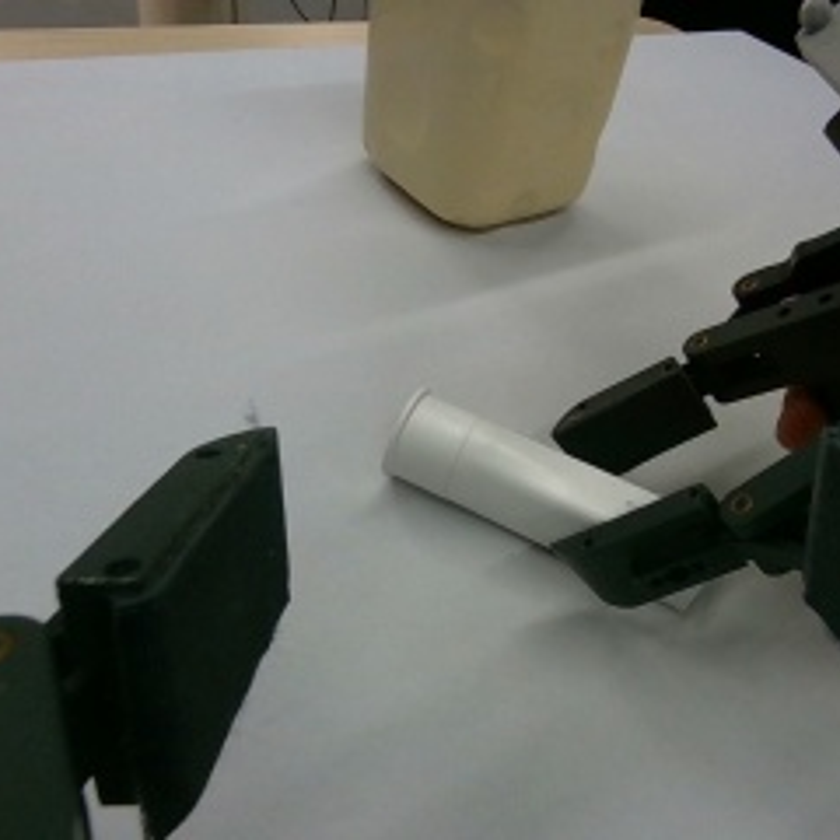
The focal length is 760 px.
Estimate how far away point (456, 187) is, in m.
0.30
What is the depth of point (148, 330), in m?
0.24
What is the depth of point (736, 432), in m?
0.26
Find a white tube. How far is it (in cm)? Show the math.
Location: (530, 488)
Opposite edges: (496, 524), (534, 441)
Apparent span = √((534 - 496)² + (524 - 441)²) = 91 px
Real span ≈ 2.4 cm
Depth = focal length · real span / apparent span = 760 · 2.4 / 91 = 20.0 cm
